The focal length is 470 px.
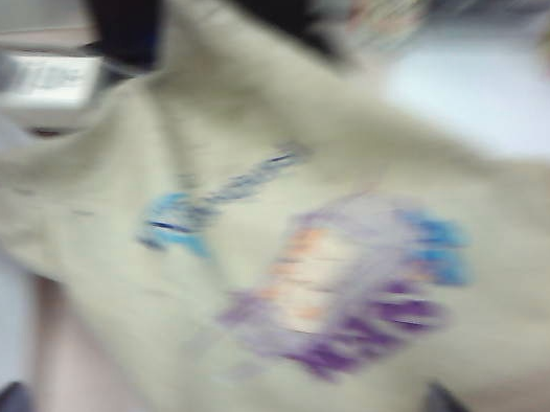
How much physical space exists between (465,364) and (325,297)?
79 mm

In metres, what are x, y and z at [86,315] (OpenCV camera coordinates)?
(-0.097, 0.056, 0.244)

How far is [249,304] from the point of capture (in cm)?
26.6

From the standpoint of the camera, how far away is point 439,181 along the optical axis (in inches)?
12.64

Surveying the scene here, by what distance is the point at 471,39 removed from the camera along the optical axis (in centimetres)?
54.2

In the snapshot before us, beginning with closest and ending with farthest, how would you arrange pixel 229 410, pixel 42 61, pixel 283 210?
pixel 229 410 < pixel 283 210 < pixel 42 61

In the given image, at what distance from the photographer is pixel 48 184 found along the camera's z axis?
0.297m

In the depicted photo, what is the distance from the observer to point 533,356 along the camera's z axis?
25.0 cm

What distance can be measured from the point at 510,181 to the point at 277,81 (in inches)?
6.72

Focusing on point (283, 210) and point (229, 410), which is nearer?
point (229, 410)

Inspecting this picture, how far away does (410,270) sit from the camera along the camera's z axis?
0.916 feet

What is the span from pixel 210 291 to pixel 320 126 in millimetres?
144

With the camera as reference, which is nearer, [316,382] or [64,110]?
[316,382]

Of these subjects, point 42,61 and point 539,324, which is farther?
point 42,61

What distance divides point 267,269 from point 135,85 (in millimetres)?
183

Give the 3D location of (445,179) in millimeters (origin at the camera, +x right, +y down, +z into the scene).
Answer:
(115, -18, 321)

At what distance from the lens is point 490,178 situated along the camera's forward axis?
1.041 feet

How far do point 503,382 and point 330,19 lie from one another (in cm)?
44.8

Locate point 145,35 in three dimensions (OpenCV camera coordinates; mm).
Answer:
(-136, -180, 497)

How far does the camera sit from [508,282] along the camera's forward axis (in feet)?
0.921

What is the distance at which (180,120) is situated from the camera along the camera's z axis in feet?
1.234

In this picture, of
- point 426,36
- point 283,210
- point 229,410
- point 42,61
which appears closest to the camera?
point 229,410

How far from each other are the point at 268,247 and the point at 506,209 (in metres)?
0.156
